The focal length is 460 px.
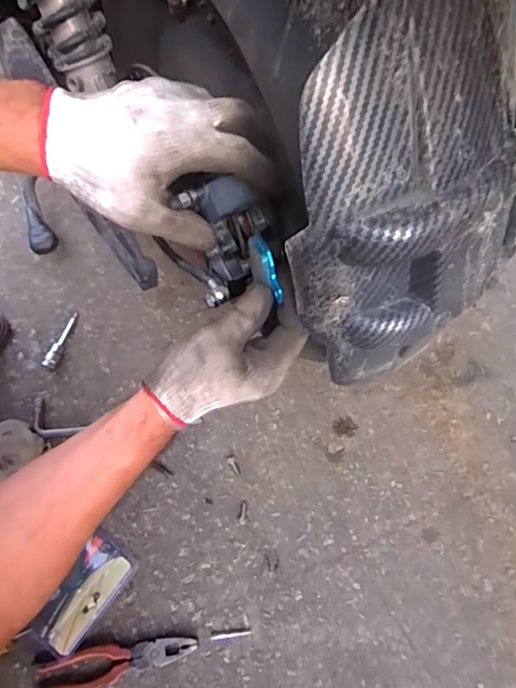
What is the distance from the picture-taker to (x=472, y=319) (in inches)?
28.66

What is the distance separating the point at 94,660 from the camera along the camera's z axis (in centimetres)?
51.9

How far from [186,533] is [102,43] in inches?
20.81

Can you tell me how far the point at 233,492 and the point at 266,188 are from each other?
0.414 meters

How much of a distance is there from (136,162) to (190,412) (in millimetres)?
176

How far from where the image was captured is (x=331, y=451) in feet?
2.073

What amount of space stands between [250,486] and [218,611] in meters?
0.160

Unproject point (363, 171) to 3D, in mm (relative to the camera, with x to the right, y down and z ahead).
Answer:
(53, -87, 242)

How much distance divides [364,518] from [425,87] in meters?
0.515

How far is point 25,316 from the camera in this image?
2.336 feet

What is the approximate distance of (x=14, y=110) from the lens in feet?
0.927

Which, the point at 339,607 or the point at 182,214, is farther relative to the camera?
the point at 339,607

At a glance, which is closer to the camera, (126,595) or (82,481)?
(82,481)

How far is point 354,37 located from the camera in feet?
0.687

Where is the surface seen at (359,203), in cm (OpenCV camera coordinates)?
(5.3, -7.3, 25.0)

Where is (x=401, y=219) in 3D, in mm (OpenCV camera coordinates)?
(73, -63, 245)

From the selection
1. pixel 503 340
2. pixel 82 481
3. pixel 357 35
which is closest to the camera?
pixel 357 35

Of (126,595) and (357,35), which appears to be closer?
(357,35)

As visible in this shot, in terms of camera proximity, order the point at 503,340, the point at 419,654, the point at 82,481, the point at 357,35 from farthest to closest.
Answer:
the point at 503,340 > the point at 419,654 > the point at 82,481 > the point at 357,35

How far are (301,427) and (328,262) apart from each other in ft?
1.336

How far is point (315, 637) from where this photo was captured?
54.1 centimetres

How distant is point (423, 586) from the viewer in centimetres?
56.5

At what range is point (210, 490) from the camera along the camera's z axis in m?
0.604
